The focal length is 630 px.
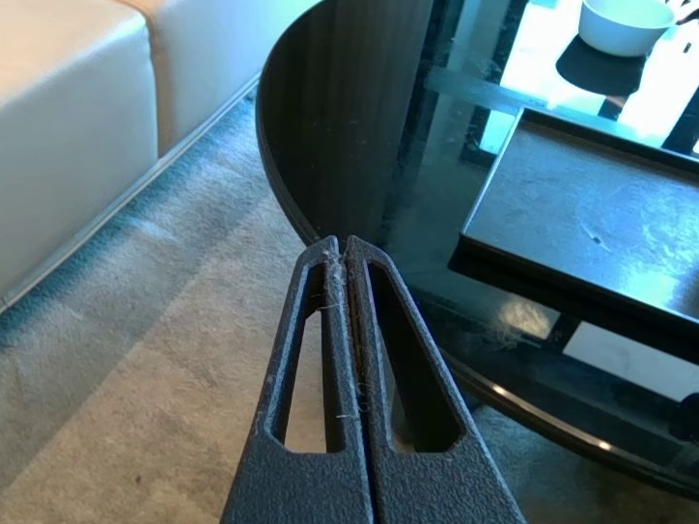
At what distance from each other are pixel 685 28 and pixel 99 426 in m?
1.034

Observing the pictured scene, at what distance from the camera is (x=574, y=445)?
0.444 meters

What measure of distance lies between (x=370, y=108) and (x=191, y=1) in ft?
1.537

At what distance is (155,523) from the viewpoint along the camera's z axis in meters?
0.785

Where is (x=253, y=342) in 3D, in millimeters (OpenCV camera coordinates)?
(-159, 133, 1027)

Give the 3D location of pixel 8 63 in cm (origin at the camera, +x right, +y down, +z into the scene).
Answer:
(-41.8, -24.4, 74.8)

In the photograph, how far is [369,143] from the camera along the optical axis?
670 millimetres

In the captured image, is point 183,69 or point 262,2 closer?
point 183,69

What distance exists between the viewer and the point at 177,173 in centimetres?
132.8

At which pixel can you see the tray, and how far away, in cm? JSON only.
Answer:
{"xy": [617, 217], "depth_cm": 62.2}

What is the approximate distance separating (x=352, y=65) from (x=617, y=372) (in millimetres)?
480

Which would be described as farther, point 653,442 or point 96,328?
point 96,328

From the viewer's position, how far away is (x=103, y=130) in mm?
920

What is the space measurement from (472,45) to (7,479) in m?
0.850

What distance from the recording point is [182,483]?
829 millimetres

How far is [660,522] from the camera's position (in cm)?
89.2

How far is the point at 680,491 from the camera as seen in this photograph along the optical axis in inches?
16.92

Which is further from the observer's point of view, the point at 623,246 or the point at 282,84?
the point at 282,84
